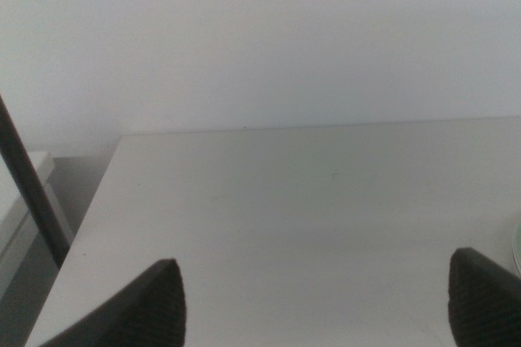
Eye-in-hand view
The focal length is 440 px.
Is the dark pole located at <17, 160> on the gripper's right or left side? left
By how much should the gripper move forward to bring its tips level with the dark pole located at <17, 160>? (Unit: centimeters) 26.5 cm
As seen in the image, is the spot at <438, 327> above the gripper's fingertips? no
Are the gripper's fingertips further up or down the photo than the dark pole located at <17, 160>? down
